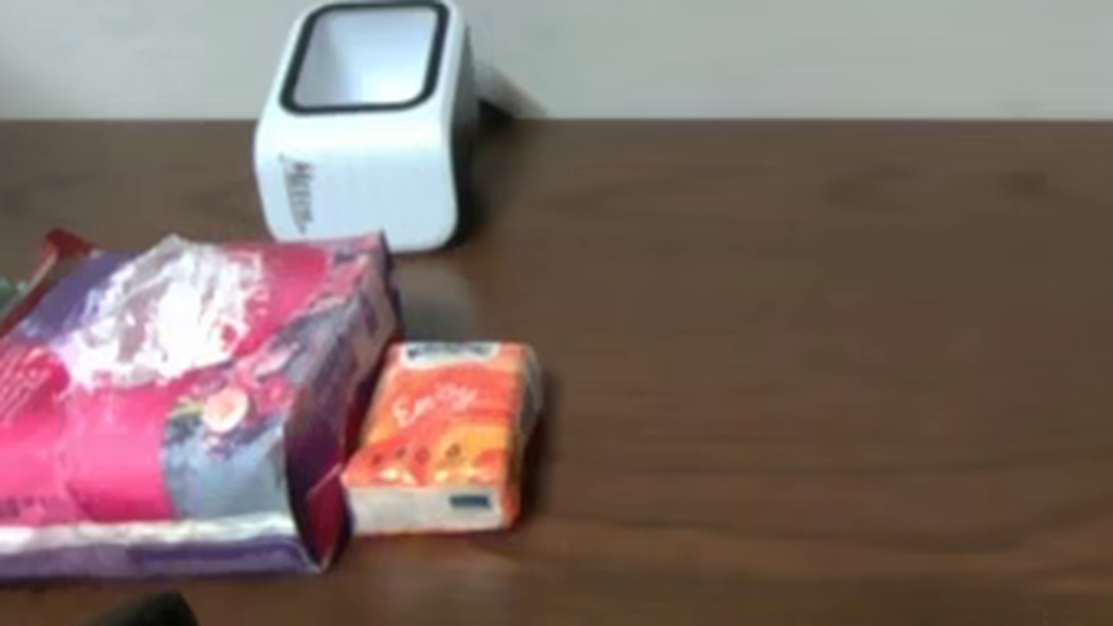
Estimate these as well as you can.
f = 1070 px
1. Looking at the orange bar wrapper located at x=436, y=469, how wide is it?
Somewhere near 52 mm.
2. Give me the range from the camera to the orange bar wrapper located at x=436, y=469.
Looks like 323 mm.
